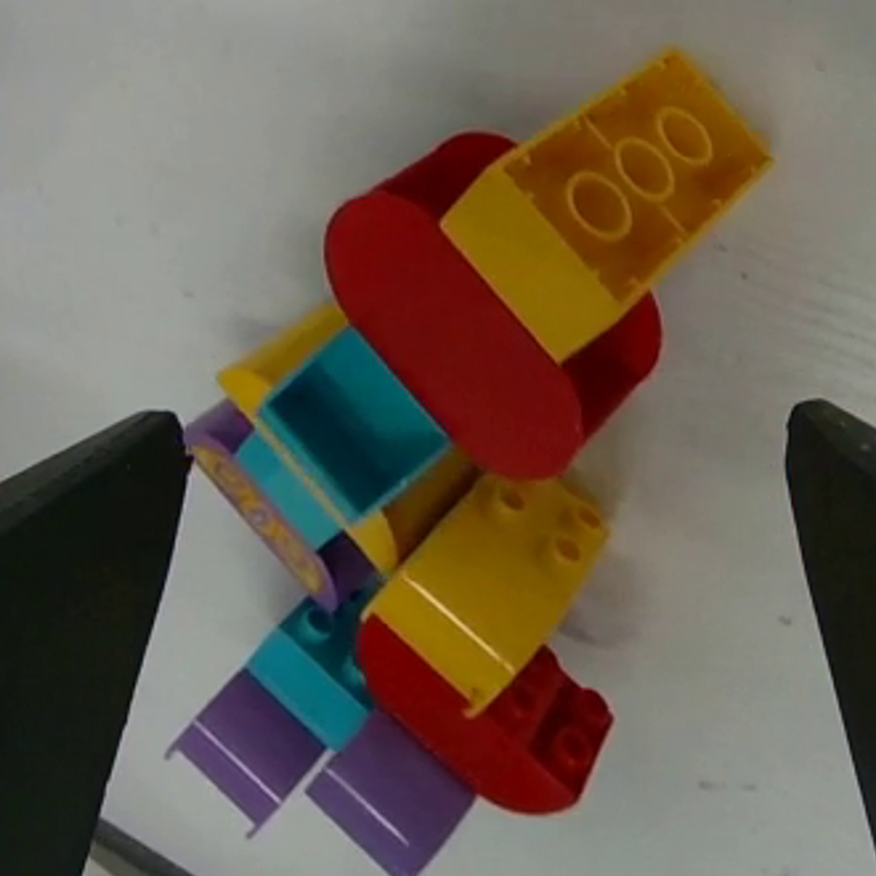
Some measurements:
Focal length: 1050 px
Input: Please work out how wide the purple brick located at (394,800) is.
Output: about 1.2 inches
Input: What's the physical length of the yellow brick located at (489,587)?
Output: about 2.0 inches
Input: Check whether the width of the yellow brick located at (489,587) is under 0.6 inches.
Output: no
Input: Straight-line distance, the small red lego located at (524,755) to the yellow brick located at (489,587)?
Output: about 1.8 inches
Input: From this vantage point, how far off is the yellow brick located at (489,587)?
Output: about 8.5 inches
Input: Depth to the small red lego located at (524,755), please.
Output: about 9.2 inches
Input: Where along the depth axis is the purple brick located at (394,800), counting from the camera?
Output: about 9.3 inches
